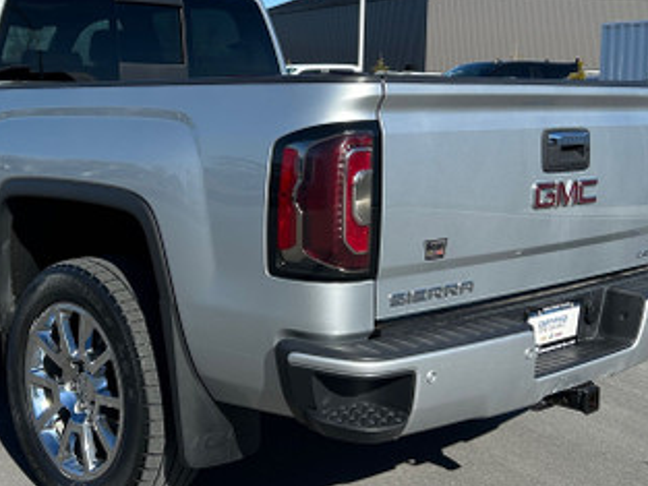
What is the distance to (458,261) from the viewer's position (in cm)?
306

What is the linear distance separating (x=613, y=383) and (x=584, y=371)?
2011 millimetres

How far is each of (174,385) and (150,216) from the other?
53 centimetres

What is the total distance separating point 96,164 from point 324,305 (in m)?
0.98

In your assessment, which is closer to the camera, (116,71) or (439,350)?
(439,350)

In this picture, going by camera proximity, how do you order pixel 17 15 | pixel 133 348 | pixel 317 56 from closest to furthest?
pixel 133 348, pixel 17 15, pixel 317 56

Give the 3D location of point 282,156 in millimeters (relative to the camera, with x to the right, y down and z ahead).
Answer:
(-112, -236, 2708)

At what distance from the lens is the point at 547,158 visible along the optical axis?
330 centimetres

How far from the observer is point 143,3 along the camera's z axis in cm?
464

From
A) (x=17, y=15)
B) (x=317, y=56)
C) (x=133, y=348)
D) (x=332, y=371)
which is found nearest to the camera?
(x=332, y=371)

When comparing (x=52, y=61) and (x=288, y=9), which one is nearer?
(x=52, y=61)

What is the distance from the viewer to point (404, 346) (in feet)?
9.17

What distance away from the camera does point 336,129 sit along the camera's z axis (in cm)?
269

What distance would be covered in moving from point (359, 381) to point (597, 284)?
1.36 m

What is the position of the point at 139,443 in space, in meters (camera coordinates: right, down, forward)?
(-0.59, 0.64, 3.18)

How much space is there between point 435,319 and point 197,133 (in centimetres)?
89

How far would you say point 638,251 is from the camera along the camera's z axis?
3888 millimetres

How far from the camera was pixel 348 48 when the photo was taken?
54.7 m

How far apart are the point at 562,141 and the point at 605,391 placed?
217 cm

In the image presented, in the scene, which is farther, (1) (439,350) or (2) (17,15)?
(2) (17,15)

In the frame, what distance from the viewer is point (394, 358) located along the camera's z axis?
271 cm

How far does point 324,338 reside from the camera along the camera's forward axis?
2.74 m

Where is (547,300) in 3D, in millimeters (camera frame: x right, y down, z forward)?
(729, 187, 3437)
